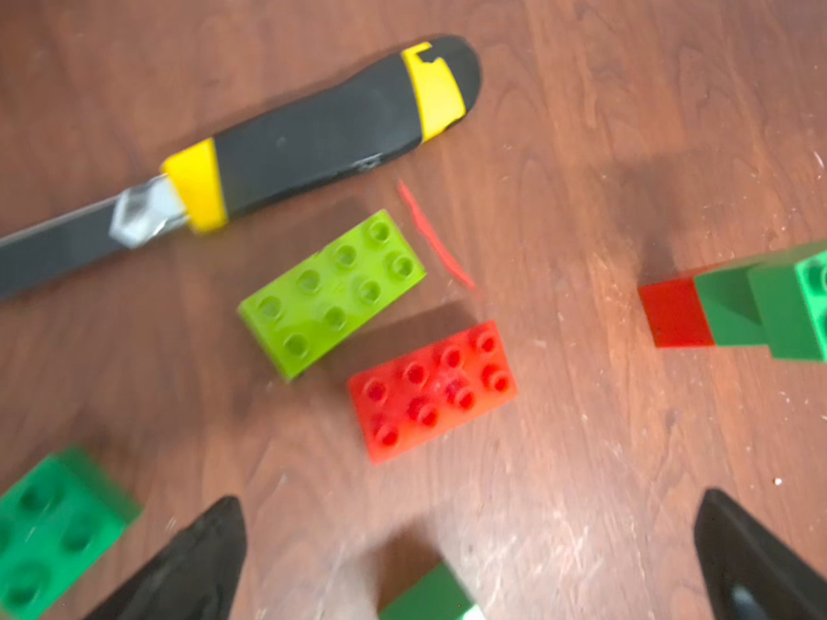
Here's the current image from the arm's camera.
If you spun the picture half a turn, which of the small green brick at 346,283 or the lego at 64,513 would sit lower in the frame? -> the small green brick
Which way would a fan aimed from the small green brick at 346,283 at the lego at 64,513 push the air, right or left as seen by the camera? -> left
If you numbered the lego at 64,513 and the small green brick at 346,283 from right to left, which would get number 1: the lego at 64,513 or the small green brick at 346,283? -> the small green brick
